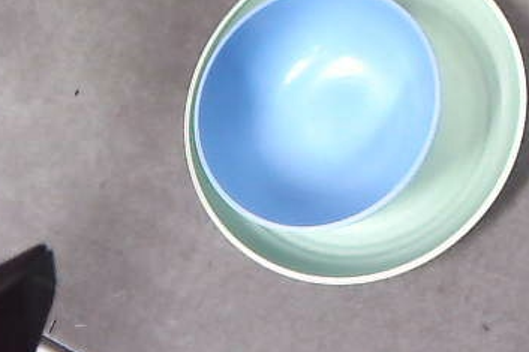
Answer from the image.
Should the jaws be shifted right to match up with the green plate near [477, 98]?
yes

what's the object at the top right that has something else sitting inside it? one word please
bowl

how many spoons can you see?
none at all

Give me the depth of the blue bowl near [315, 105].
I'd say 16.3 inches.

I need to line up with the blue bowl near [315, 105]. How far sideways?
That's 0.3 inches to the right.

Would the hand remain short of the green plate near [477, 98] following a 23 inches forward move along its axis?
no

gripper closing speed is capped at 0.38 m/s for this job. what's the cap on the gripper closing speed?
the gripper closing speed is capped at 0.38 m/s.

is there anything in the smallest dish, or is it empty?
it's empty.

